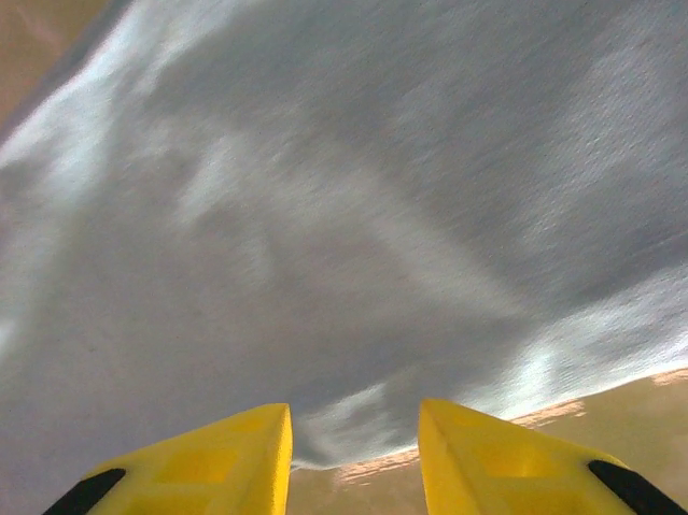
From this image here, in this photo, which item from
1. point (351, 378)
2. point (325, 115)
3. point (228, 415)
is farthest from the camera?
point (228, 415)

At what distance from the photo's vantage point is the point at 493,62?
5.61 inches

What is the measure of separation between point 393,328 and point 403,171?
0.212ft

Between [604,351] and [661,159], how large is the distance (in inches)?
2.67

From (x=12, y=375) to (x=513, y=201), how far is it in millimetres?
327

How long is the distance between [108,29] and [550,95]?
0.642 ft

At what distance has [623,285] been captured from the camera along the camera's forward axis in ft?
0.468

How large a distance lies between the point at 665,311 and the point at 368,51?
0.139 m

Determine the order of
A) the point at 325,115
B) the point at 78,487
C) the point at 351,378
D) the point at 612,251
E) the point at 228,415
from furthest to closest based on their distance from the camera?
the point at 228,415 > the point at 351,378 > the point at 325,115 > the point at 612,251 > the point at 78,487

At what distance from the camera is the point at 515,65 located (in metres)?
0.140

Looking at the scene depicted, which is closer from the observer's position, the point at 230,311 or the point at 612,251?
the point at 612,251

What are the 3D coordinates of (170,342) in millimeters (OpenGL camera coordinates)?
(-92, -45, -223)

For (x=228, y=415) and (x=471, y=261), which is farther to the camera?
(x=228, y=415)

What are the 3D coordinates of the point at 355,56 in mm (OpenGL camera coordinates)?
(4, 76, -158)

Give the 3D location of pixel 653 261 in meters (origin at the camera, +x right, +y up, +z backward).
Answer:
(0.104, -0.001, -0.138)

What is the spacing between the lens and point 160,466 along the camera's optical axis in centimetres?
6.5

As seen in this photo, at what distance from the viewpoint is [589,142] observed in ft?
0.452

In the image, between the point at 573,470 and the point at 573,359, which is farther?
the point at 573,359

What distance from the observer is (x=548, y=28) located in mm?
135

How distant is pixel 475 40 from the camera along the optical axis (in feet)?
0.470

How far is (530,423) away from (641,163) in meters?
0.103

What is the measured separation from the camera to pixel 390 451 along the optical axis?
0.617ft

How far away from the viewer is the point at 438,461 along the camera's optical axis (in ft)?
0.246
